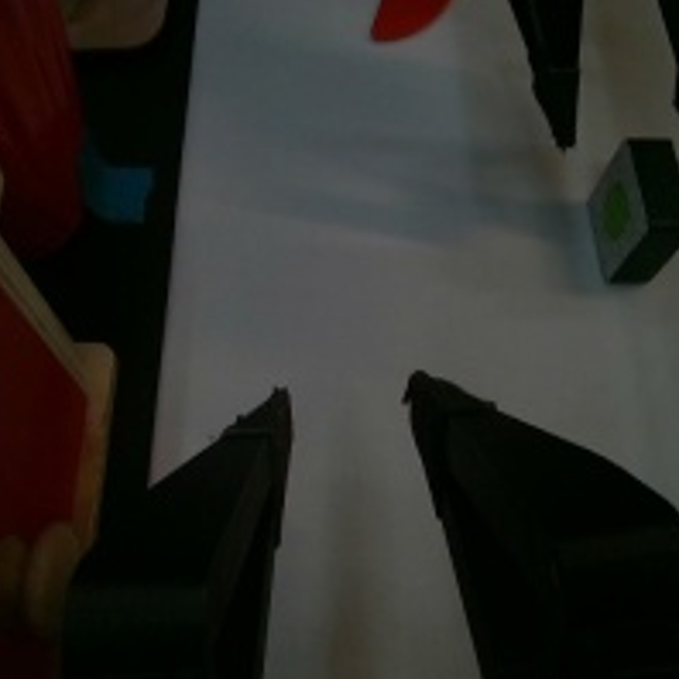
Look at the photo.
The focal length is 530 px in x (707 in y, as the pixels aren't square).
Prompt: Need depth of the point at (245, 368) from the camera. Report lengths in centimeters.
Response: Approx. 21.7 centimeters.

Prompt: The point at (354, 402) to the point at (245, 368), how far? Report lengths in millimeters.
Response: Approx. 46 millimeters.

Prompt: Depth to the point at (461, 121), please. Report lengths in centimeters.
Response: Approx. 26.4 centimeters.

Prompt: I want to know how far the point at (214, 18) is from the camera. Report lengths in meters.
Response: Approx. 0.280 meters.

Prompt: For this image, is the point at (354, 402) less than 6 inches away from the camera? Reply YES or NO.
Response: NO.

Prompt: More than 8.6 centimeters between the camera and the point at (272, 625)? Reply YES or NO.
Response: YES.

